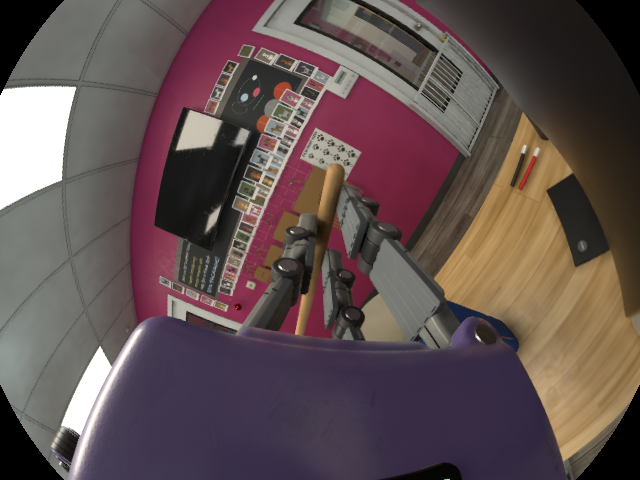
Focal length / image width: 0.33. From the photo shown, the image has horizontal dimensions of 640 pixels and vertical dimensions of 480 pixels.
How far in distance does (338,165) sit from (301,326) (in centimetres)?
17.8

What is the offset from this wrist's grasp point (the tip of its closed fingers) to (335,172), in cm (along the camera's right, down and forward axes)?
(0.7, -4.4, -1.6)

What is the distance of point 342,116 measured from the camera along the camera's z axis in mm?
1346

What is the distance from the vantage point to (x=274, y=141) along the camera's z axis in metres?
1.370

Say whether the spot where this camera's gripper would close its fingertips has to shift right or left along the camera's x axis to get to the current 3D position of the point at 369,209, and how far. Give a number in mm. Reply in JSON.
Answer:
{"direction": "right", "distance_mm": 24}

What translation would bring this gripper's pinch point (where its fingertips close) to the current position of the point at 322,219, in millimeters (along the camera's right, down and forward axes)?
(-1, -15, 4)

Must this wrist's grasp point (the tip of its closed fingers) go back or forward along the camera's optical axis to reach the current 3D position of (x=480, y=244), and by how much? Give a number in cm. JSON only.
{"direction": "forward", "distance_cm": 31.3}

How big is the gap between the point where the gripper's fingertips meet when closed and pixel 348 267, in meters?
1.806

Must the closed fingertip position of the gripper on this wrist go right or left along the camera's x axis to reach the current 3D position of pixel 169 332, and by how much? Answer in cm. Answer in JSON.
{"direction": "left", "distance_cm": 2.7}

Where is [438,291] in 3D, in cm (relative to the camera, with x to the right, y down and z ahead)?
(3.5, 1.5, 5.4)

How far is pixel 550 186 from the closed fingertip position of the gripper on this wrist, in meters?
0.579

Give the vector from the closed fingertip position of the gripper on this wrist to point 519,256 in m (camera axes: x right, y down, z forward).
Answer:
(0.461, 0.038, 0.188)

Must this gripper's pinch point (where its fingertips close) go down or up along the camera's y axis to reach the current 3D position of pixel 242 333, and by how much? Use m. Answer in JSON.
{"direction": "down", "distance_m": 0.019}

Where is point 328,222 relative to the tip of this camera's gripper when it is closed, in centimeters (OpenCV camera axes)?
(0.4, -1.3, 0.5)

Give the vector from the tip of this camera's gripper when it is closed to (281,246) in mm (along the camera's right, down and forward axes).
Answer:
(-326, 55, 1610)

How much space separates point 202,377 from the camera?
0.070ft

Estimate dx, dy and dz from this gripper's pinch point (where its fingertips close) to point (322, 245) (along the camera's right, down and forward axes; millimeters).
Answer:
(-1, 4, 17)

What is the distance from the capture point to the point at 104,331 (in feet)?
4.024
